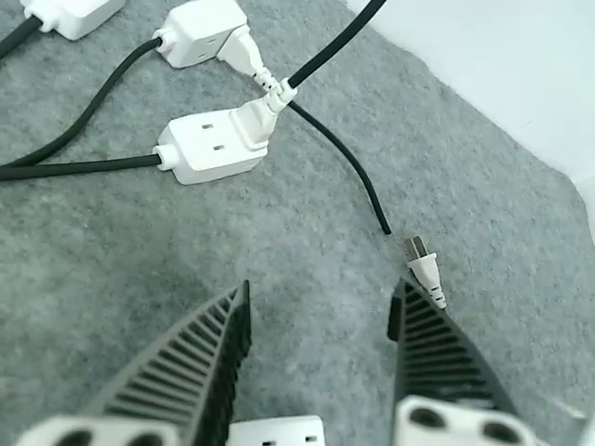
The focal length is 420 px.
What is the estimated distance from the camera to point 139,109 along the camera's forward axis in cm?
16.9

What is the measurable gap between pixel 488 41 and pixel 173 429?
377 mm

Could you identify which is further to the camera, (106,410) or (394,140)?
(394,140)

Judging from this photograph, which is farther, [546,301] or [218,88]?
[546,301]

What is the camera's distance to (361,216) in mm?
225

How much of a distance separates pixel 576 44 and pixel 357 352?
0.325 m

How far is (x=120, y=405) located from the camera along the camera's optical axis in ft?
0.256

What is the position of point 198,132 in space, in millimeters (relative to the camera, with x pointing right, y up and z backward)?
(-36, 35, -171)

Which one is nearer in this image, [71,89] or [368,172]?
[71,89]

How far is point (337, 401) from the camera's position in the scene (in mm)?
182

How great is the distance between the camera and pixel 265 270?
0.596 feet

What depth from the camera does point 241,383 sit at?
16.1cm

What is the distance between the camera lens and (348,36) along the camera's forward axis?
0.157 metres

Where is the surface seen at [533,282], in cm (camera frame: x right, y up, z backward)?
(18.3, -4.7, -31.7)

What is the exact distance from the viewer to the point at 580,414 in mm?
300

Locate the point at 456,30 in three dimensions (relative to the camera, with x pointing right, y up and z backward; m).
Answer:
(0.134, 0.151, -0.339)

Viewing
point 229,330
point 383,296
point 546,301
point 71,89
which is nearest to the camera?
point 229,330

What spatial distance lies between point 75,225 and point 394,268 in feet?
0.513

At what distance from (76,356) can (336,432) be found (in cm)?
10.8

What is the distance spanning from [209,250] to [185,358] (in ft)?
0.264

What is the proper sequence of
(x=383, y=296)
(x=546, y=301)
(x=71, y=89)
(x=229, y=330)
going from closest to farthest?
(x=229, y=330) → (x=71, y=89) → (x=383, y=296) → (x=546, y=301)

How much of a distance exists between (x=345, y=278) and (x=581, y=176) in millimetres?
395

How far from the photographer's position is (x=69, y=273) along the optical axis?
0.134 m
